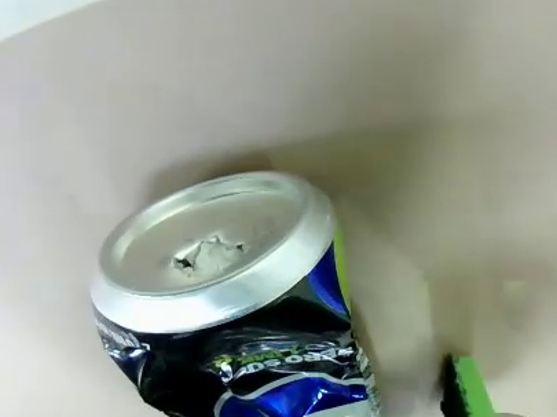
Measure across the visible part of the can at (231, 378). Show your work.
True span ~ 4.6 cm
Endpoints: (145, 400), (361, 346)
Span in pixels = sqrt((361 - 145)**2 + (400 - 346)**2) = 223 px
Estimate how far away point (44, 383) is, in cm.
15.3
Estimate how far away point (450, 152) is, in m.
0.112
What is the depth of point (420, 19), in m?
0.096
